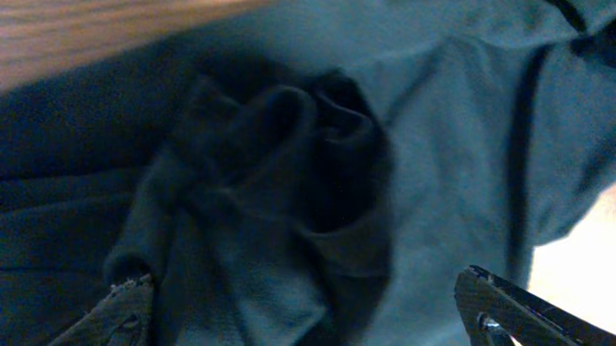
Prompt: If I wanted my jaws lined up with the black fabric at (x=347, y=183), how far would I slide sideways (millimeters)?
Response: Roughly 19 millimeters right for the black fabric at (x=347, y=183).

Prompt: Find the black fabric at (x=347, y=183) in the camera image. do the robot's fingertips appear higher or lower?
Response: In the camera image, the robot's fingertips appear lower than the black fabric at (x=347, y=183).

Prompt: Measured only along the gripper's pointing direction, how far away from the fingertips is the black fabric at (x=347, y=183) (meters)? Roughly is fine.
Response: That'd be 0.06 meters.

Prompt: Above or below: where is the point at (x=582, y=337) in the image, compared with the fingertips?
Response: In the image, the point at (x=582, y=337) is below the fingertips.

